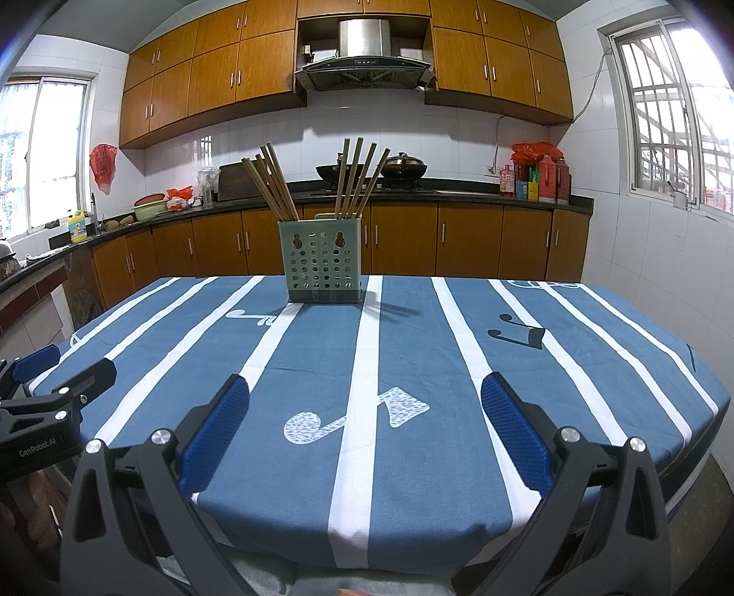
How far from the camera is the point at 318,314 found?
1.464 feet

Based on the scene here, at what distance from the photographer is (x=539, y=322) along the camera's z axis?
0.403 m

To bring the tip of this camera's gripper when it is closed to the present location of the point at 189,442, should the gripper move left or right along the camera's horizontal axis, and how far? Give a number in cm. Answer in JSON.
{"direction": "left", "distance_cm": 5.4}

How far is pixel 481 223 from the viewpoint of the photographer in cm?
153.4

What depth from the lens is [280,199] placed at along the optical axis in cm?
40.2

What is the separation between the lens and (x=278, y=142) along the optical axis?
184.6 centimetres

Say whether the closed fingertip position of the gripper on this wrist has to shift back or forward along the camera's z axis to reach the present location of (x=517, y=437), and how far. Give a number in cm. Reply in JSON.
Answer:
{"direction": "back", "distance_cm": 4.9}

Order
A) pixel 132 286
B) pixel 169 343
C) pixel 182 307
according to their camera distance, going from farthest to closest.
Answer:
pixel 132 286
pixel 182 307
pixel 169 343

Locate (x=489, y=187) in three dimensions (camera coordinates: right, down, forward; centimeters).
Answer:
(97.9, -88.4, 196.2)

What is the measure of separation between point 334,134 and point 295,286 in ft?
5.958

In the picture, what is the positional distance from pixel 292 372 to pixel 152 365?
20.6cm

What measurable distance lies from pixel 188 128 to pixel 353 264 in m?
2.301

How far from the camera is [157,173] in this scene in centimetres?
187.0

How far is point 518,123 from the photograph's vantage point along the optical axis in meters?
1.739

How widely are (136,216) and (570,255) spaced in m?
3.377

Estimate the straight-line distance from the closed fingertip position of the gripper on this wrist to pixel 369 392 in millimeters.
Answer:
159

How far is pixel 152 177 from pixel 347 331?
2718 millimetres

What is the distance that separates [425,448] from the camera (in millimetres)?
209

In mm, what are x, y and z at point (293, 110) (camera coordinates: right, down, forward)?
(-553, -1438, 1751)

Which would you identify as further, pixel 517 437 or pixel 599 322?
pixel 599 322

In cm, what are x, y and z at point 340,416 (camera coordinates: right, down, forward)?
(-2.3, 11.0, 24.5)

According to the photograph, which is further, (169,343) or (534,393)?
(169,343)

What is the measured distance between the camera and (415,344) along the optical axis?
360mm

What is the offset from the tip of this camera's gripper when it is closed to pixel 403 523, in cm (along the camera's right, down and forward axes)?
(2.4, 11.6, 1.6)

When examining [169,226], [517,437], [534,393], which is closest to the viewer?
[517,437]
